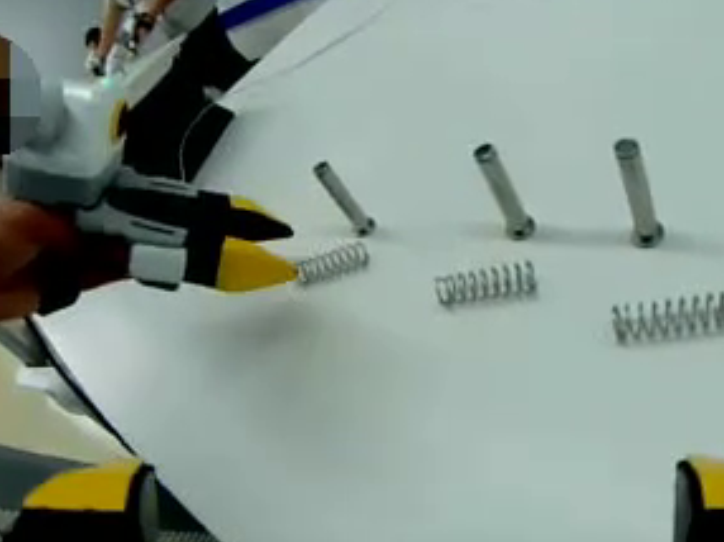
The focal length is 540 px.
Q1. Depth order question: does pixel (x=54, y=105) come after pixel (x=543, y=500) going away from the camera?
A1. yes

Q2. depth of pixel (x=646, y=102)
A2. 29.7 centimeters

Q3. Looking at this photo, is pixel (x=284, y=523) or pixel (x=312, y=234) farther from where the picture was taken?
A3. pixel (x=312, y=234)

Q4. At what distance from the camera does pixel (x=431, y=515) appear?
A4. 20.8 centimeters

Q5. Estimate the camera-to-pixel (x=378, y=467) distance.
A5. 23.8 centimeters

